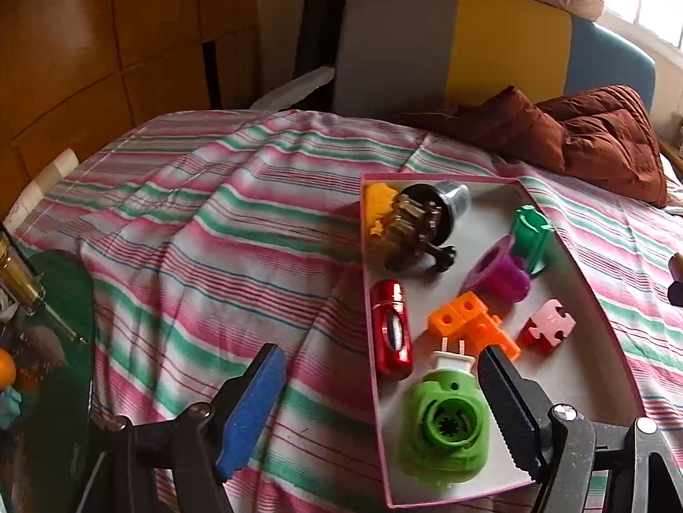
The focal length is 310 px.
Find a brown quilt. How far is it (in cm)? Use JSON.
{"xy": [595, 136], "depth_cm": 42.9}
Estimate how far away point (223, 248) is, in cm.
27.9
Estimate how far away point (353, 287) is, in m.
0.24
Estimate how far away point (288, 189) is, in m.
0.35
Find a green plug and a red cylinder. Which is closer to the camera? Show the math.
Green plug: at (446, 424), depth ≈ 14.8 cm
Red cylinder: at (389, 319), depth ≈ 20.2 cm
Compare the depths: 14.8 < 20.2
Closer to the camera: green plug
